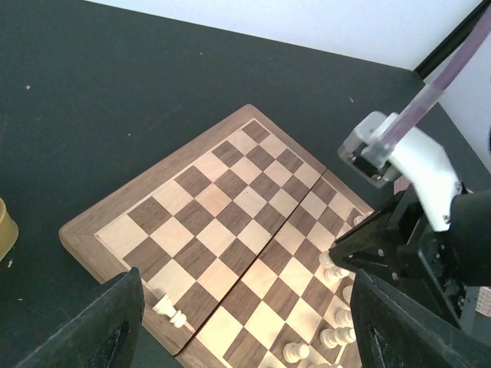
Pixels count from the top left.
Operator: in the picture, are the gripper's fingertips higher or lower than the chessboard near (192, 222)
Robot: Lower
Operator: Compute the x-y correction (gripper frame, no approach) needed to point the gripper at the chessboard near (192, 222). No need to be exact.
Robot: Left: 58 millimetres; down: 91 millimetres
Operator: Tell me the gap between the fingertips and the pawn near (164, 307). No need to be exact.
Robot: 176 millimetres
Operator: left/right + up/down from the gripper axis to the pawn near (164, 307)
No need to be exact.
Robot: Left: 69 millimetres; down: 123 millimetres
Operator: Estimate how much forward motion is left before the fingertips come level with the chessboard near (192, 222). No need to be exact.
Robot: 181 millimetres
